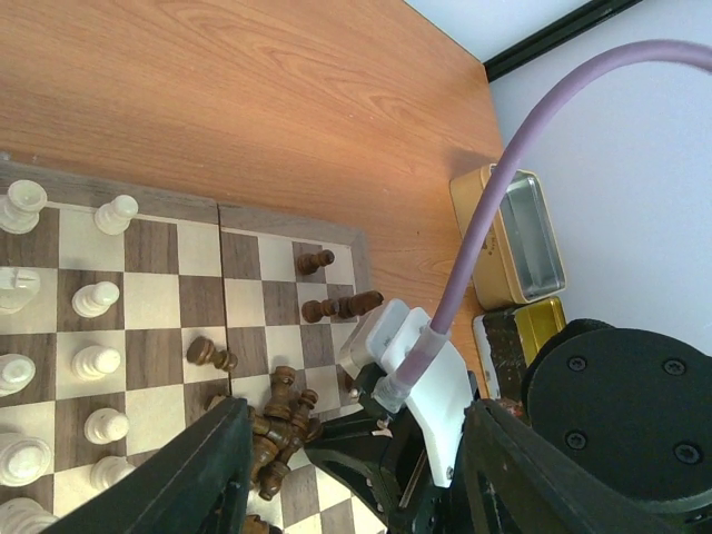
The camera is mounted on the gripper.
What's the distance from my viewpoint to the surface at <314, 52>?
around 42.9 centimetres
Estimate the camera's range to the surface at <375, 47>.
around 51.7 centimetres
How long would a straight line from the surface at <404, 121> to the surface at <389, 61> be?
around 7.9 centimetres
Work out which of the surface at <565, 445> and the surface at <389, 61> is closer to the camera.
the surface at <565, 445>
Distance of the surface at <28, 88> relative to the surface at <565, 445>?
around 30.7 centimetres
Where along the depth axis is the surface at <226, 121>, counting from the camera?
around 33.1 centimetres
